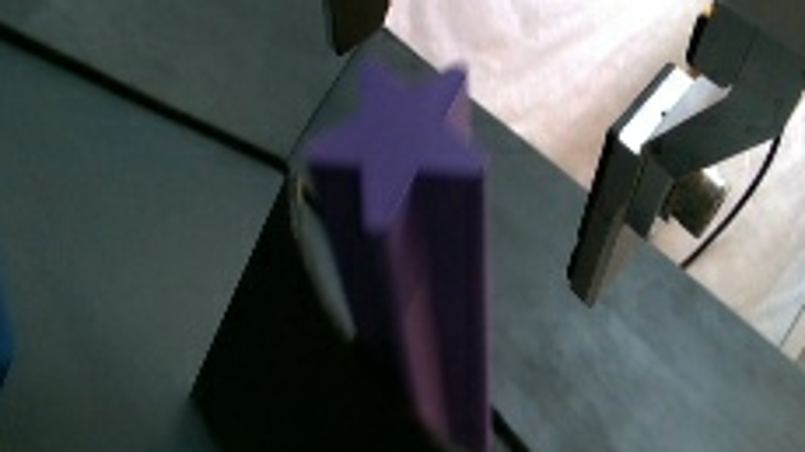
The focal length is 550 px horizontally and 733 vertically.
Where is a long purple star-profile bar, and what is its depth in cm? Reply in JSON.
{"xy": [397, 187], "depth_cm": 12.1}
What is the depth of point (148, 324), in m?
0.22
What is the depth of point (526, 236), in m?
0.47
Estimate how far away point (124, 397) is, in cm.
18.3
